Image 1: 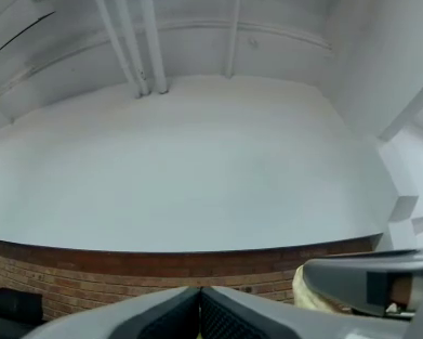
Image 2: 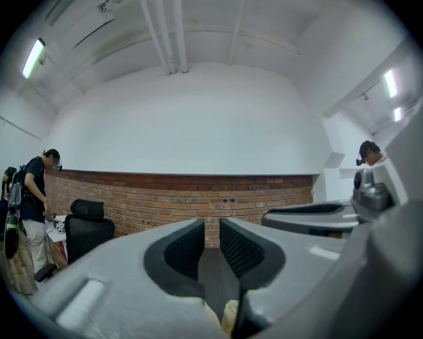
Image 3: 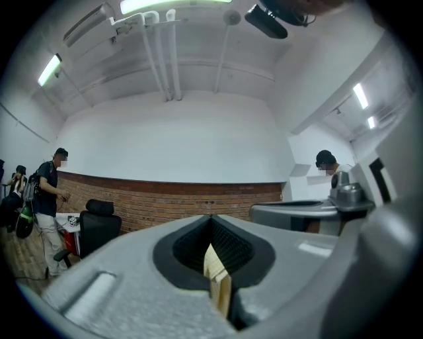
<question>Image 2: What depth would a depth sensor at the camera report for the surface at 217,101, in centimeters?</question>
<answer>The surface at 217,101 sits 100 centimeters from the camera.</answer>
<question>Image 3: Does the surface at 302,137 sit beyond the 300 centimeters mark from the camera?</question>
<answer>nope</answer>
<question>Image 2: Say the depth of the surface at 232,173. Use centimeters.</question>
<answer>In camera coordinates, the surface at 232,173 has a depth of 87 centimeters.</answer>
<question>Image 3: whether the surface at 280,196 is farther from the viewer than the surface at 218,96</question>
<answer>nope</answer>
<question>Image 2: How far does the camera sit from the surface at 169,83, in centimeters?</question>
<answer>The surface at 169,83 is at a depth of 105 centimeters.</answer>
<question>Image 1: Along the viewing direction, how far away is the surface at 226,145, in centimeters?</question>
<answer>The distance between the lens and the surface at 226,145 is 114 centimeters.</answer>
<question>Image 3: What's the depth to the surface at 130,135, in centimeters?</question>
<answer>The estimated depth of the surface at 130,135 from the camera is 120 centimeters.</answer>
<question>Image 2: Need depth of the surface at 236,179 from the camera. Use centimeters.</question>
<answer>Seen from the camera, the surface at 236,179 lies at a depth of 98 centimeters.</answer>
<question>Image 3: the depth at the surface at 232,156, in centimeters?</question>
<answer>Measured from the camera, the surface at 232,156 is 127 centimeters away.</answer>
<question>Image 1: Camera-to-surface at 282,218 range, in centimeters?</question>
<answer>The camera sees the surface at 282,218 at a depth of 88 centimeters.</answer>
